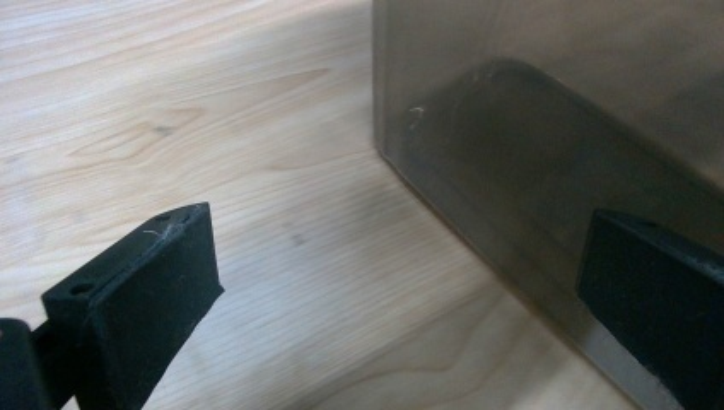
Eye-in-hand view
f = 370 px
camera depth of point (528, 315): 0.143 m
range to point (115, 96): 0.189 m
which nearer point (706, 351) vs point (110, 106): Point (706, 351)
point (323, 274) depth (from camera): 0.147 m
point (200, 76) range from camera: 0.202 m
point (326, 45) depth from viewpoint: 0.222 m
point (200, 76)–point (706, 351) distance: 0.223 m
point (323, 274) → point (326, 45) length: 0.145 m
